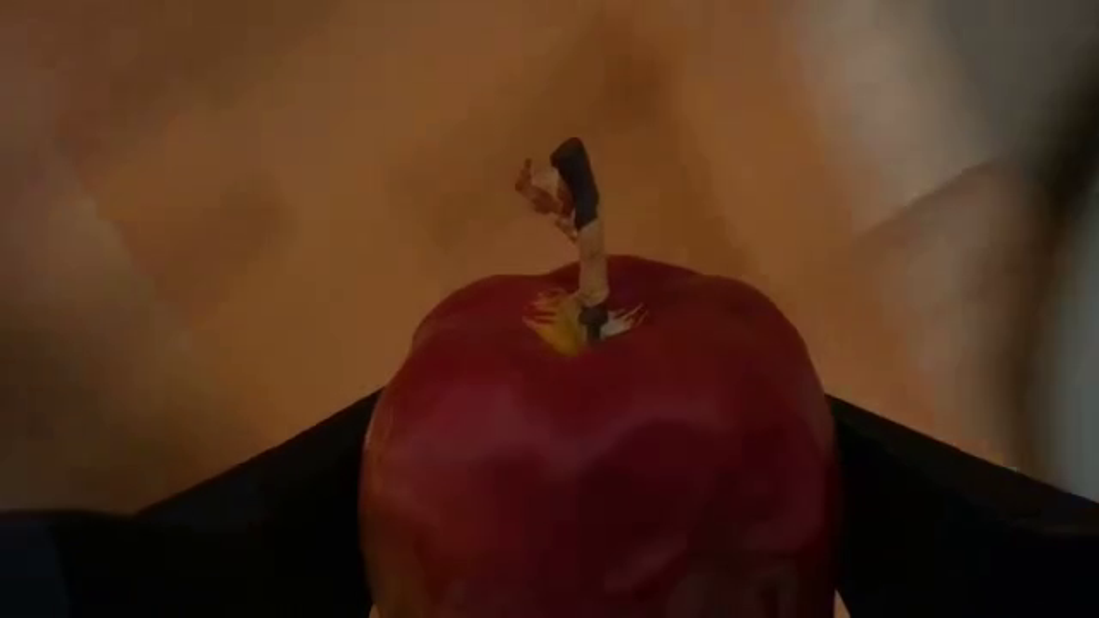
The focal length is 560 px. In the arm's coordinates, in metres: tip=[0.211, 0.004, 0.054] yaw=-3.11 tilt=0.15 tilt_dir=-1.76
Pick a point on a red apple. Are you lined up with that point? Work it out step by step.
Red apple: at (598, 450)
Spot straight below the gripper: (604, 411)
Gap right in the image ≈ -0.007 m
Gap up in the image ≈ 0.012 m, ignoring height (the point only appears below the landing spot because of the viewpoint)
Image right, in the arm's axes = (cos(yaw), sin(yaw)) = (cos(-3.11), sin(-3.11)) = (-1.000, -0.032)
Image up, in the arm's axes = (-sin(yaw), cos(yaw)) = (0.032, -1.000)
Move = gap right × image right + gap up × image up = -0.007 × (-1.000, -0.032) + 0.012 × (0.032, -1.000) = (0.007, -0.012) m
Target = tip + move = (0.211, 0.004) + (0.007, -0.012) = (0.218, -0.008) m
Length of the move = √(0.007² + (-0.012)²) = 0.014 m
Lined up (within 0.02 m)? 0.014 < 0.02, so yes
